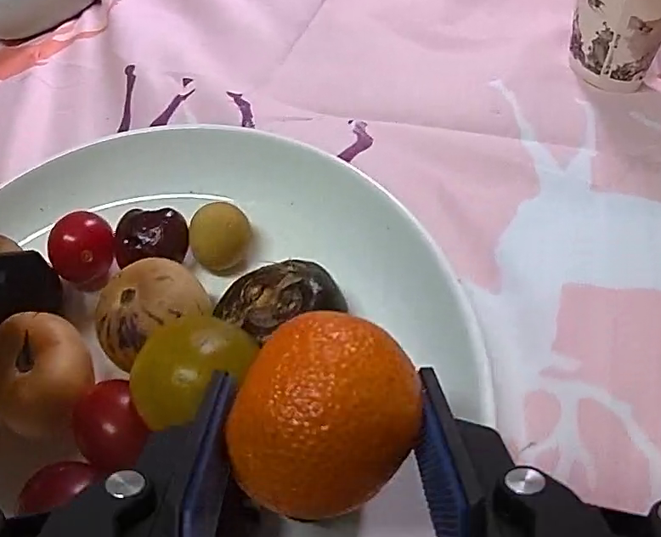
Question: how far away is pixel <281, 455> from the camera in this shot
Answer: 92 mm

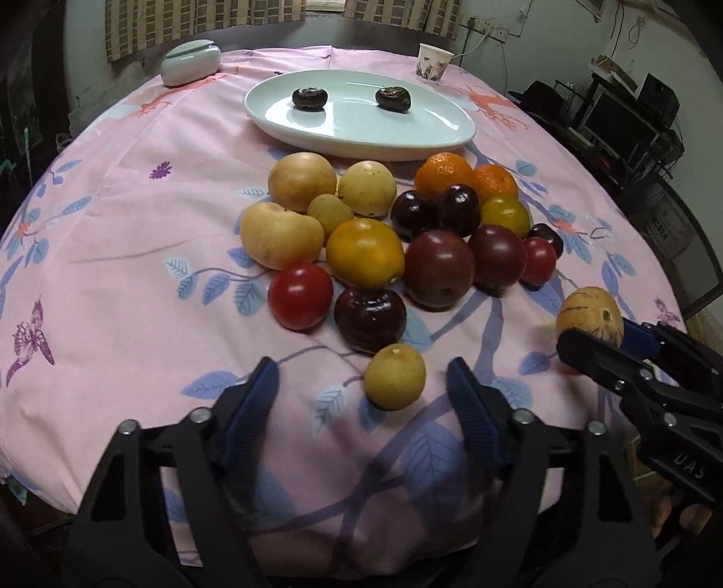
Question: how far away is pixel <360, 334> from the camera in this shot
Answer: 118 mm

